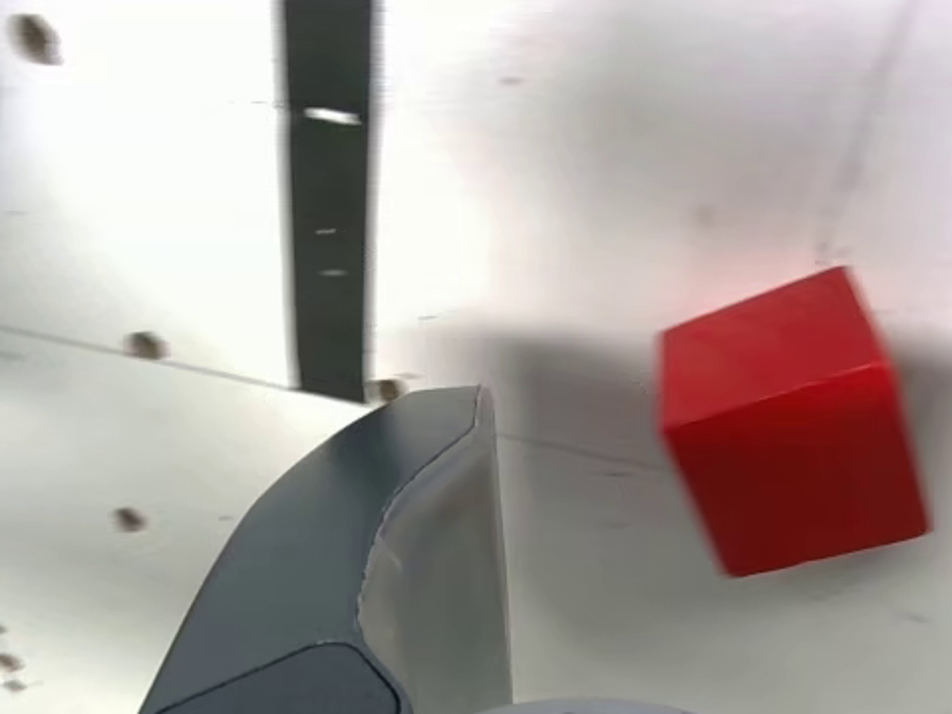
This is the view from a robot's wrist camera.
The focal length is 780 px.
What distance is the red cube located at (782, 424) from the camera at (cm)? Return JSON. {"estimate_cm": 13.7}
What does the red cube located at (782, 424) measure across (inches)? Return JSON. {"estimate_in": 1.5}
